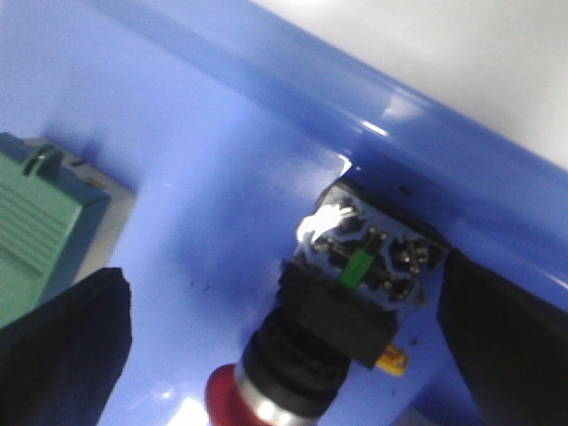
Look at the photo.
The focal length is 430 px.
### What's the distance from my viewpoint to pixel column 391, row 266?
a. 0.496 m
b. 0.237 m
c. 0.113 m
c. 0.113 m

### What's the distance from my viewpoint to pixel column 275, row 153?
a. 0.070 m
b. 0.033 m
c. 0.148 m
c. 0.148 m

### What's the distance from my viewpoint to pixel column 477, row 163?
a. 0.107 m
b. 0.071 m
a. 0.107 m

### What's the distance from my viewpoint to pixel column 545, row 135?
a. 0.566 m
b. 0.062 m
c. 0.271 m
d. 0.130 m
d. 0.130 m

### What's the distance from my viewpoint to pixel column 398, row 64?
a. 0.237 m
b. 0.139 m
b. 0.139 m

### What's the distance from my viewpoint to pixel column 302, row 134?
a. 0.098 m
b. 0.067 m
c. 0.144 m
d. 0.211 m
c. 0.144 m

